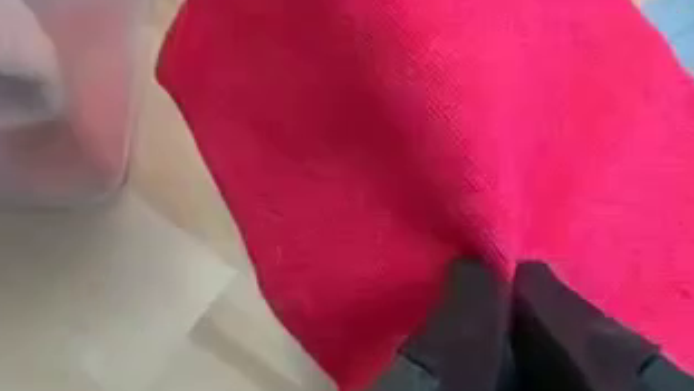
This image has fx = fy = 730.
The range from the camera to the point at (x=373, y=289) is 0.12 meters.
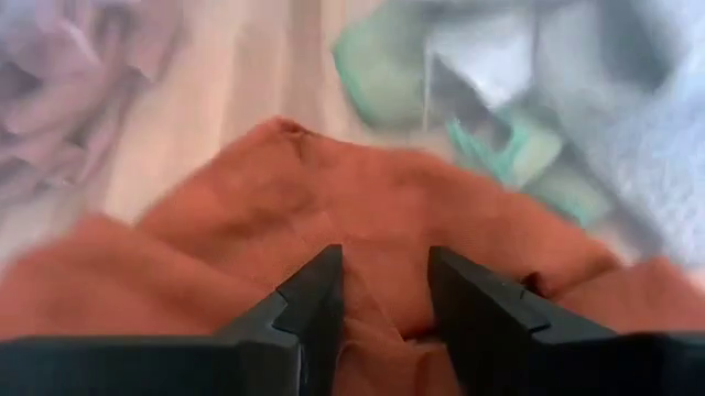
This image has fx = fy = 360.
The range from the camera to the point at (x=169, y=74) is 0.30 meters.
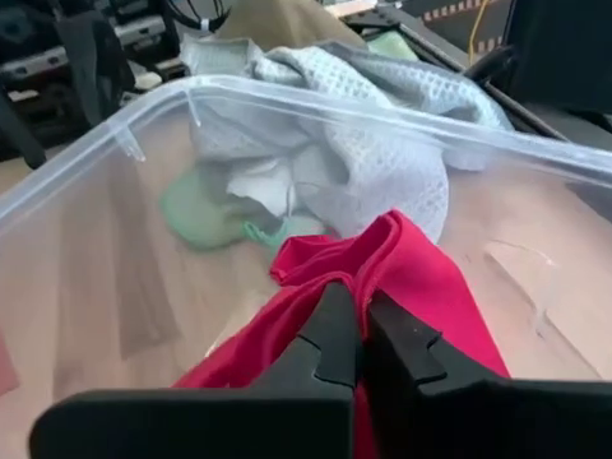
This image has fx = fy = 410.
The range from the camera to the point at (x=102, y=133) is 0.19 meters.
